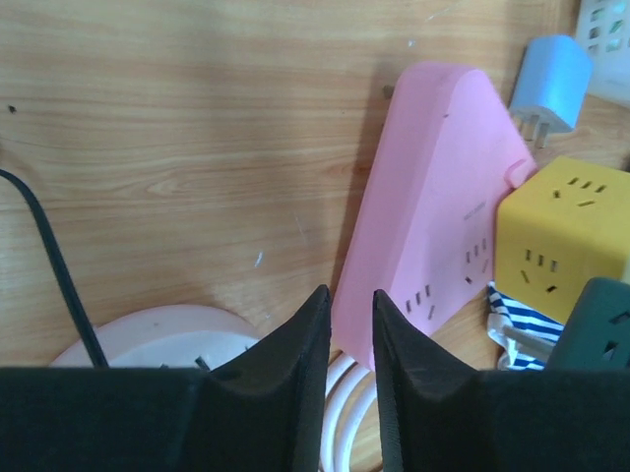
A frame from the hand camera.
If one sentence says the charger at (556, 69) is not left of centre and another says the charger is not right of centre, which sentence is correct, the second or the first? The first
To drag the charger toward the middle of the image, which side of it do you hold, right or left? Left
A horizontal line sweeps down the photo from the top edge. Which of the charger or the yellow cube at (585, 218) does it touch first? The charger
